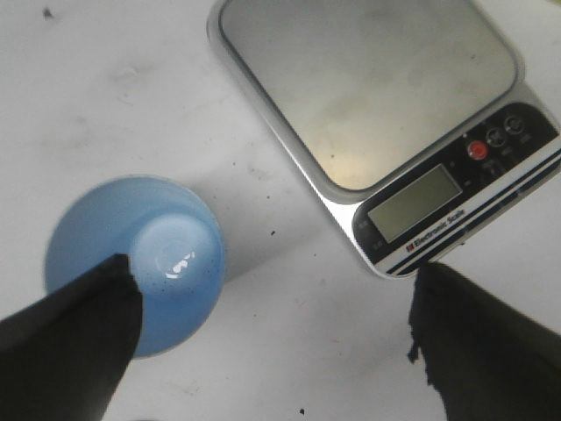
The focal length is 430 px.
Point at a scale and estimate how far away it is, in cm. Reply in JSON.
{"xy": [368, 89], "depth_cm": 24.3}
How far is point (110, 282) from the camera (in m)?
0.097
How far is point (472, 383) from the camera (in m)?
0.088
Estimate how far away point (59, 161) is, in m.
0.270
